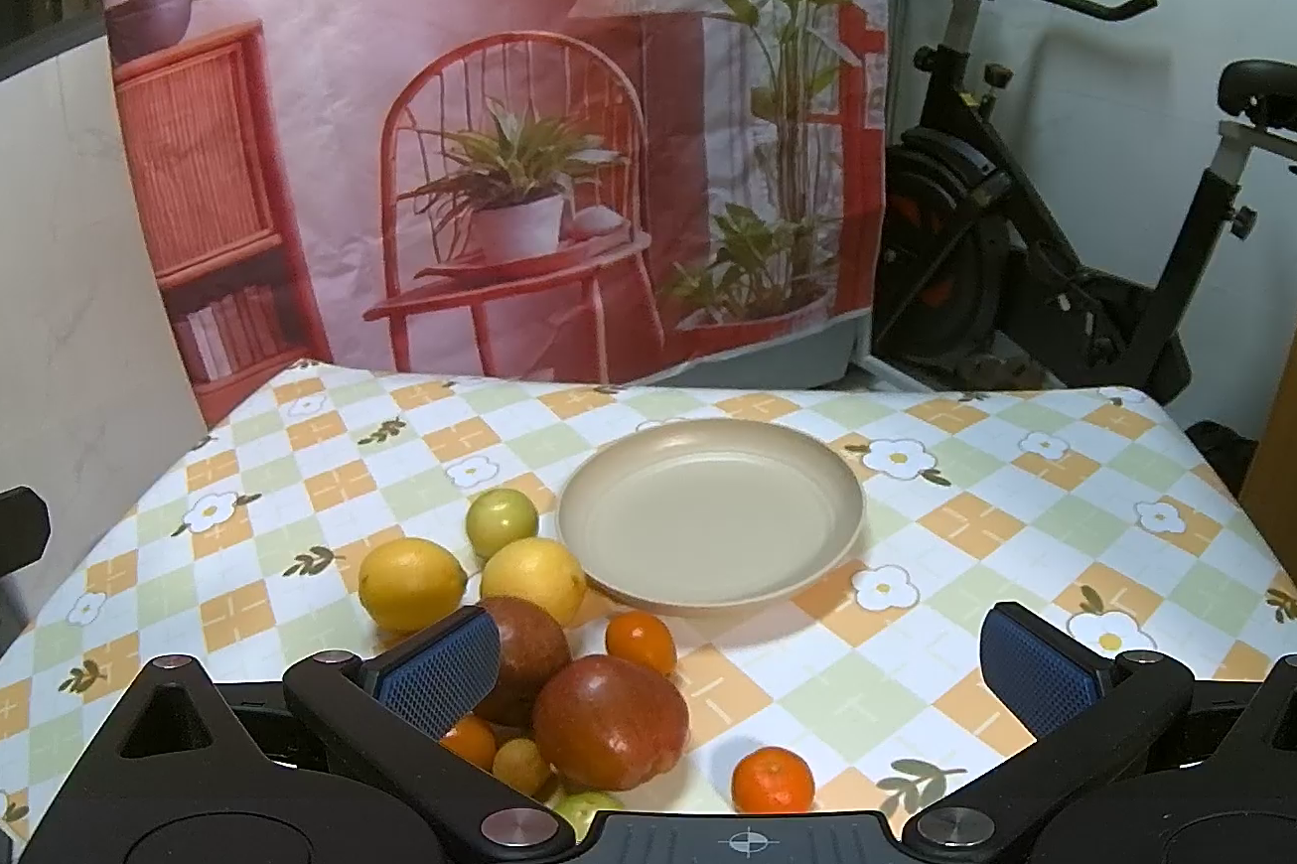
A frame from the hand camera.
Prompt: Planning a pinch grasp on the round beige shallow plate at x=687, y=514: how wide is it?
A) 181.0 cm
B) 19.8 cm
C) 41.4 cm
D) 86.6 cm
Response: B) 19.8 cm

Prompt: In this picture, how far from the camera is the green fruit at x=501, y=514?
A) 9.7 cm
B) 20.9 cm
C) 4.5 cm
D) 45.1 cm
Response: D) 45.1 cm

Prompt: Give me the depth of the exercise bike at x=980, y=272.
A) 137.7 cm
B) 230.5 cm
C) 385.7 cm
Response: A) 137.7 cm

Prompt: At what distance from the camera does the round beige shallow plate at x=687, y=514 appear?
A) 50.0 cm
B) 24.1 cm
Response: A) 50.0 cm

